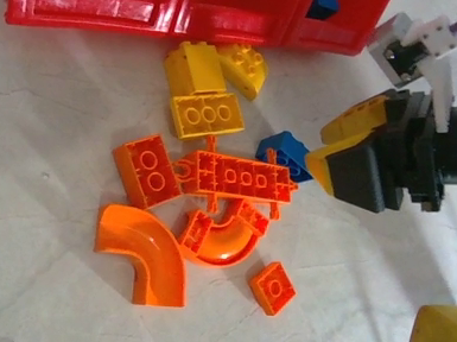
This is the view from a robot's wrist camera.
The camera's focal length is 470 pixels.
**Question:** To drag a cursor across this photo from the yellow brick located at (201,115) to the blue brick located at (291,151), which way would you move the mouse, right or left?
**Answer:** Right

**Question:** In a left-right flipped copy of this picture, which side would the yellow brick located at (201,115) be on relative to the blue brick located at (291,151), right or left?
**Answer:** Right

